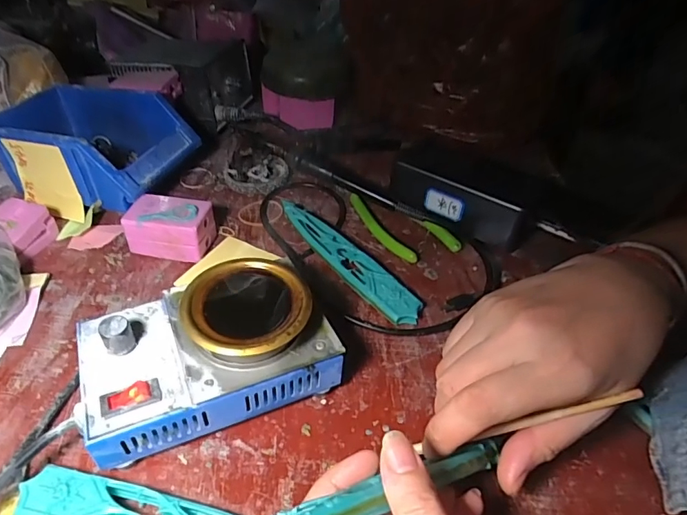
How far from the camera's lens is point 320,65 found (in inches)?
21.21

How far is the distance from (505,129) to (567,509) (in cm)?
40.6

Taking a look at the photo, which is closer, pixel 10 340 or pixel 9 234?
pixel 10 340

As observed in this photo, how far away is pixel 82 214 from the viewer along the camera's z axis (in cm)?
41.3

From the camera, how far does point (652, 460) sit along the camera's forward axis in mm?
278

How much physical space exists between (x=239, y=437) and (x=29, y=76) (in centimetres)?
46.4

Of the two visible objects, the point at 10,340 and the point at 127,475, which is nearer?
the point at 127,475

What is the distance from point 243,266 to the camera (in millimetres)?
298

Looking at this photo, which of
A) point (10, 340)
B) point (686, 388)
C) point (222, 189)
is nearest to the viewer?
point (686, 388)

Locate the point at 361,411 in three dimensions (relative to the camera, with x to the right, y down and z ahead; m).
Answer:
(0.011, 0.100, 0.295)

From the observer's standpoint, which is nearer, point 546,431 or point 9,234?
point 546,431

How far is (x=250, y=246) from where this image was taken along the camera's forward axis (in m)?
0.406

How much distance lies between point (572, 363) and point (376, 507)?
0.110 m

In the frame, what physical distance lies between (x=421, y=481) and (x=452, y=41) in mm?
469

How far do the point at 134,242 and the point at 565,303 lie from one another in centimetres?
32.5

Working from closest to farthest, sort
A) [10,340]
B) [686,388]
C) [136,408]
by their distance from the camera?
[136,408] → [686,388] → [10,340]

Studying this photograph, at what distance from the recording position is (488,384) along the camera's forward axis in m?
0.219

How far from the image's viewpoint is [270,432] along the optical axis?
0.278 m

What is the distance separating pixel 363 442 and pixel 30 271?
30.5 centimetres

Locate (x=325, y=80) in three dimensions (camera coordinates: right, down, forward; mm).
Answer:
(-23, -209, 540)

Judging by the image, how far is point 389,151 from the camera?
0.560 metres

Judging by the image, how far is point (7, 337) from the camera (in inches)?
12.15

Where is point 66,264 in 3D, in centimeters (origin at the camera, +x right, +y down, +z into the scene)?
(-24.4, 0.6, 37.5)
